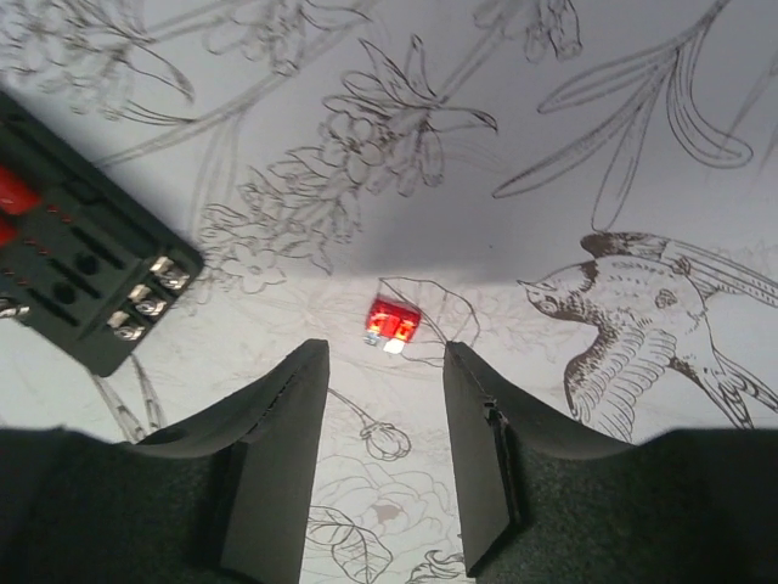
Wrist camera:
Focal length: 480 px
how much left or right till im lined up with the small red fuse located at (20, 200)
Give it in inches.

left: 4.1 in

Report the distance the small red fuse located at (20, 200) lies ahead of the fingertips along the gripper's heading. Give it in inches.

1.1 in

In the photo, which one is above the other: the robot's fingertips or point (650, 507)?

the robot's fingertips

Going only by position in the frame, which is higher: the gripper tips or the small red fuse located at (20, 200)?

the small red fuse located at (20, 200)

